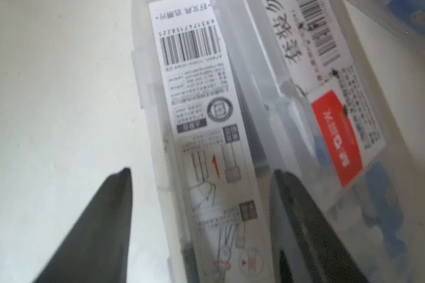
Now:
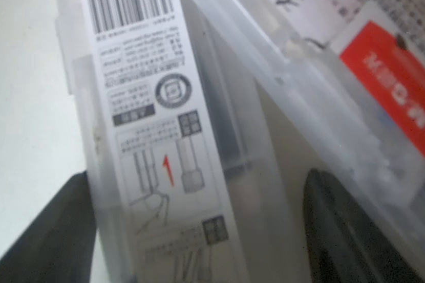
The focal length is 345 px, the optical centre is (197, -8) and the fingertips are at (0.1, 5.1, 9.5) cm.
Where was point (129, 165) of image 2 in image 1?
[188, 161]
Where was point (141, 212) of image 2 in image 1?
[196, 195]
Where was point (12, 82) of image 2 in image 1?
[84, 102]
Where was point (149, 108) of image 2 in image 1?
[202, 121]
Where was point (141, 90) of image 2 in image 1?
[197, 108]
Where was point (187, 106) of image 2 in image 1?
[229, 121]
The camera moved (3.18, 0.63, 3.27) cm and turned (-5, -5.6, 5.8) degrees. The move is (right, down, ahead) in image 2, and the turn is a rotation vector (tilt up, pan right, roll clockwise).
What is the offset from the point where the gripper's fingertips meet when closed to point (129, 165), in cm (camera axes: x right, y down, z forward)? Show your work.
Same point in image 1: (188, 161)
Lens distortion: small
Without the rotation = (188, 161) rotated by (5, 5.6, -5.8) degrees = (237, 124)
Parallax in x = 237 - 129 = 108 px
Pixels from centre = 237 - 197 = 40 px
Depth = (focal length * move right - pixels from centre * move ahead) / parallax = (345 * 3.18 - 40 * 3.27) / 108 = (1097.1 - 130.8) / 108 = 966.3 / 108 = 8.9 cm
Right of the camera ≈ -1.8 cm
Down from the camera ≈ 4.2 cm
Offset = (right, down, depth) - fingertips = (-1.8, 4.2, 8.9) - (0.1, 5.1, 9.5) = (-1.9, -0.9, -0.6) cm
Is that point where the fingertips would close? maybe
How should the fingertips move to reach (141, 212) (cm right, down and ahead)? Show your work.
Same point in image 1: (196, 195)
Lens distortion: small
Without the rotation = (196, 195) rotated by (5, 5.6, -5.8) degrees = (247, 155)
Parallax in x = 247 - 141 = 106 px
Pixels from centre = 247 - 197 = 50 px
Depth = (focal length * move right - pixels from centre * move ahead) / parallax = (345 * 3.18 - 50 * 3.27) / 106 = (1097.1 - 163.5) / 106 = 933.6 / 106 = 8.8 cm
Right of the camera ≈ -1.4 cm
Down from the camera ≈ 5.3 cm
Offset = (right, down, depth) - fingertips = (-1.4, 5.3, 8.8) - (0.1, 5.1, 9.5) = (-1.5, 0.2, -0.7) cm
Is that point where the fingertips would close? yes
